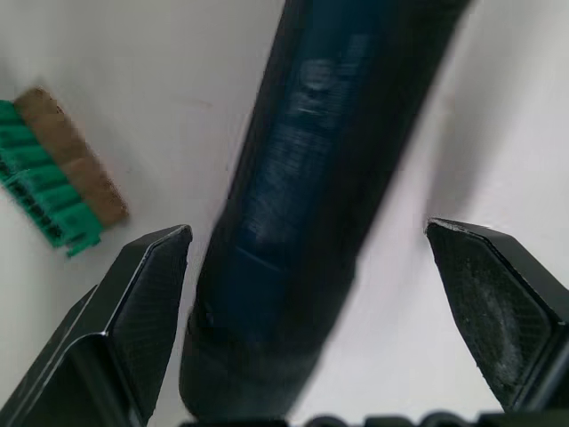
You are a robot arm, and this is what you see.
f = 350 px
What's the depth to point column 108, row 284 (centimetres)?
About 6.7 centimetres

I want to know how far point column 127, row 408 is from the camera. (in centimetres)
About 6.6 centimetres

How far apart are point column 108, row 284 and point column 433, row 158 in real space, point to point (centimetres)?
About 8.9 centimetres

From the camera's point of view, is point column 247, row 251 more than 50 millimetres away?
Yes

